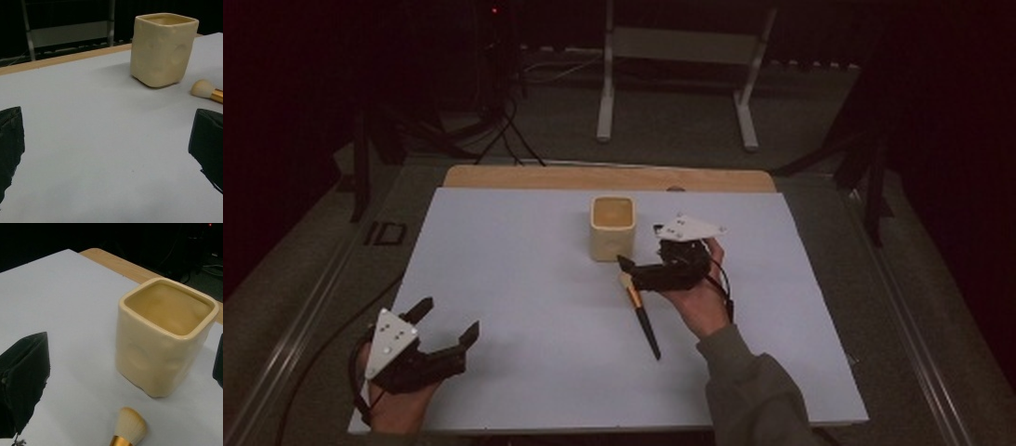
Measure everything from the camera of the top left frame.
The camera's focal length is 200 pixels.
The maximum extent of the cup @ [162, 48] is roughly 14.3 cm.
